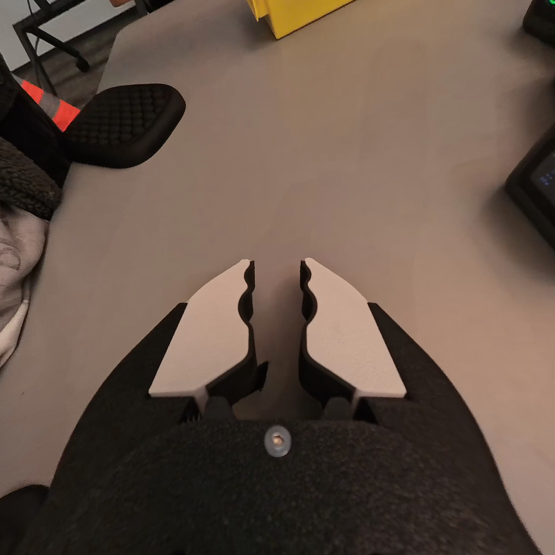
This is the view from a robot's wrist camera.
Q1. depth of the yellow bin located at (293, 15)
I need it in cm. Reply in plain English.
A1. Measured from the camera, the yellow bin located at (293, 15) is 27.4 centimetres away.

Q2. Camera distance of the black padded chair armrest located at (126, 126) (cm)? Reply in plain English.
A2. The depth of the black padded chair armrest located at (126, 126) is 27.5 centimetres.

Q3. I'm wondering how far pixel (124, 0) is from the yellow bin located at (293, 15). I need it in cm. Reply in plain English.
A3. Between the yellow bin located at (293, 15) and pixel (124, 0), the distance is 44.1 centimetres.

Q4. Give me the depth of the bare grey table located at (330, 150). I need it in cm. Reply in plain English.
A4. The depth of the bare grey table located at (330, 150) is 20.0 centimetres.

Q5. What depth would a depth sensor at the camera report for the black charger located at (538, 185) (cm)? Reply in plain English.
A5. The camera sees the black charger located at (538, 185) at a depth of 12.4 centimetres.

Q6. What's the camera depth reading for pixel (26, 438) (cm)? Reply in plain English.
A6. Relative to the camera, pixel (26, 438) sits at a depth of 17.4 centimetres.

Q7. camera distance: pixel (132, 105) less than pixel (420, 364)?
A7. Nope

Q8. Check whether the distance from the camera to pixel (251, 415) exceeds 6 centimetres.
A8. Yep

